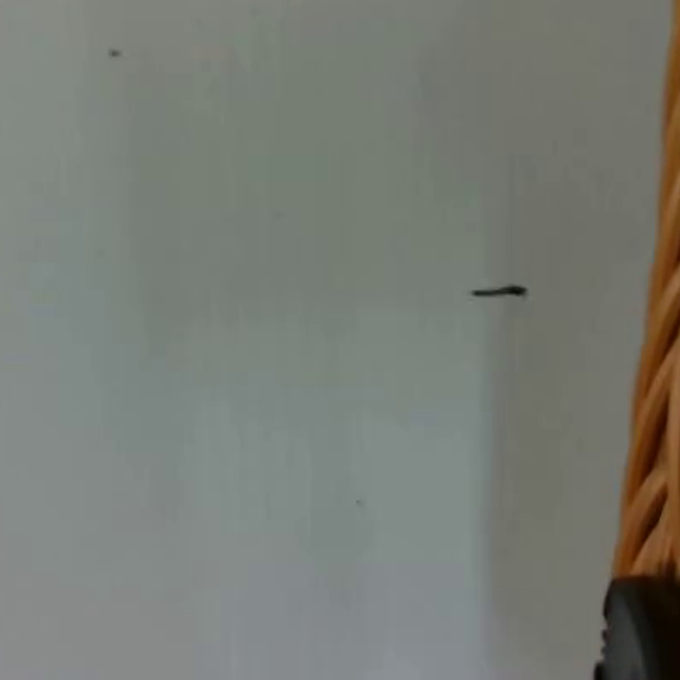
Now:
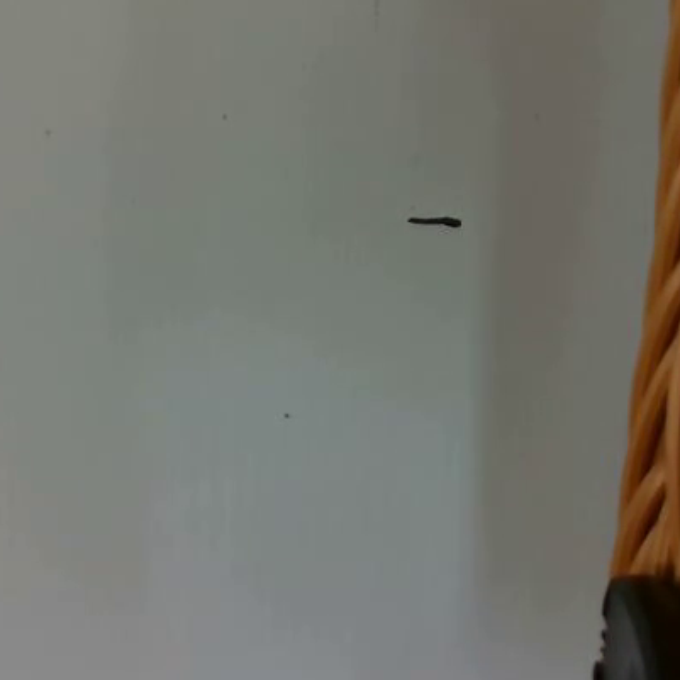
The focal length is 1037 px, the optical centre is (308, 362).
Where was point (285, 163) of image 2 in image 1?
[341, 250]
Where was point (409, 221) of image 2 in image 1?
[473, 294]
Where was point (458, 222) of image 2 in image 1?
[523, 290]
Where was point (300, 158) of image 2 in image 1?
[356, 244]
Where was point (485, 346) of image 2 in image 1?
[562, 413]
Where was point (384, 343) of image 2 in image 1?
[456, 420]
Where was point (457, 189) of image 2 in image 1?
[519, 256]
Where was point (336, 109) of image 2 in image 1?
[388, 190]
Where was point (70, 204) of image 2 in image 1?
[128, 315]
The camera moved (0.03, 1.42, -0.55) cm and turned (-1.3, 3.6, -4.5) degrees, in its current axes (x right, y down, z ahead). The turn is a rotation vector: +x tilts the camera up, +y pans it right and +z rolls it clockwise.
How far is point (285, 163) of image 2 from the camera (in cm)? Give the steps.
Same point in image 1: (341, 250)
Lens distortion: small
Without the rotation = (341, 250) rotated by (1.3, -3.6, 4.5) degrees = (286, 227)
Disparity in y = 227 − 163 = 64 px
Pixels from centre = 227 − 362 = -135 px
Depth = (focal length × move down − pixels from centre × move ahead) ÷ disparity = (1037 × 1.42 − (-135) × (-0.55)) ÷ 64 = (1472.54 − 74.25) ÷ 64 = 1398.29 ÷ 64 = 21.8 cm
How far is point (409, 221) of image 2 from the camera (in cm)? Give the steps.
Same point in image 1: (473, 294)
Lens distortion: small
Without the rotation = (473, 294) rotated by (1.3, -3.6, 4.5) degrees = (413, 282)
Disparity in y = 282 − 221 = 61 px
Pixels from centre = 282 − 362 = -80 px
Depth = (focal length × move down − pixels from centre × move ahead) ÷ disparity = (1037 × 1.42 − (-80) × (-0.55)) ÷ 61 = (1472.54 − 44) ÷ 61 = 1428.54 ÷ 61 = 23.4 cm
